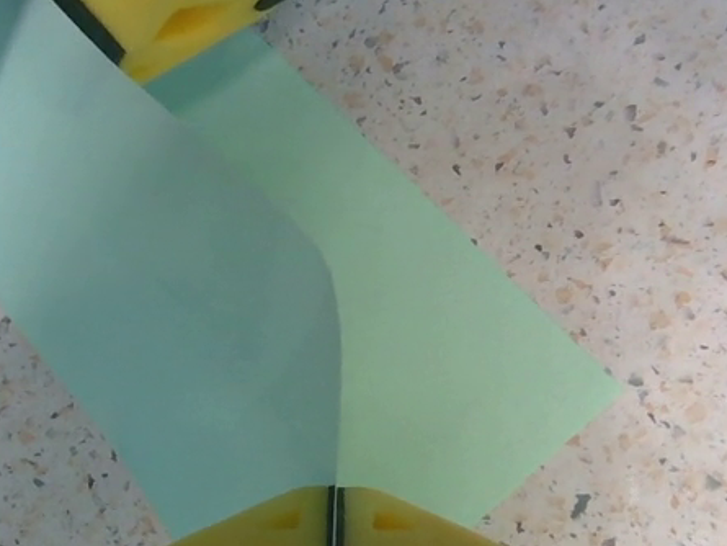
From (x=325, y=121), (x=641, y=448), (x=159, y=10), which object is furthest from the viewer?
(x=325, y=121)

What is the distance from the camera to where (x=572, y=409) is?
13.2cm

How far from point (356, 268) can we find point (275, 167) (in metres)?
0.03

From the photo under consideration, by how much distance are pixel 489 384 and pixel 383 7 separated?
0.09 metres

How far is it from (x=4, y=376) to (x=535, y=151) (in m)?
0.14

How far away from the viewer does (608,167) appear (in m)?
0.14

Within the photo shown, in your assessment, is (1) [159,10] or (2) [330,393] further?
(2) [330,393]

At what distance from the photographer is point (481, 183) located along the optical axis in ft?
0.47

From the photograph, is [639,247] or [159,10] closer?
[159,10]

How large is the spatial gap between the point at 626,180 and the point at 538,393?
0.158 ft

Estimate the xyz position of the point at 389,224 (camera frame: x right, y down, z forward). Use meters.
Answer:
(0.006, -0.011, 0.145)

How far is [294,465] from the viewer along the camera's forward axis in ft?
0.45

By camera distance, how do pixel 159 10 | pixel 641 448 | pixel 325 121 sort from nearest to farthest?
pixel 159 10 → pixel 641 448 → pixel 325 121

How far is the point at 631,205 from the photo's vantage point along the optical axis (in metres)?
0.14

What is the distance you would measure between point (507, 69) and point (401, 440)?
85 mm

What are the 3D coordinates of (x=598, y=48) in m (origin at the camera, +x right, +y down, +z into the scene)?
(0.051, -0.048, 0.141)

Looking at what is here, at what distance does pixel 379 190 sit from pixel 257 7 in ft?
0.19

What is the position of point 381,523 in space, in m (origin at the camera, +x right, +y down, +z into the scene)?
(0.002, 0.031, 0.078)

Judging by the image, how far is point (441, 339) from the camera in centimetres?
13.9

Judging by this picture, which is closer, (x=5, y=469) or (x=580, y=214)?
(x=580, y=214)

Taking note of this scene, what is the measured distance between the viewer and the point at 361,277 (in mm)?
145

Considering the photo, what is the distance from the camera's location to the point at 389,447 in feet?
0.45

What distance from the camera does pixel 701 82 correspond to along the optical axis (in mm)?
136
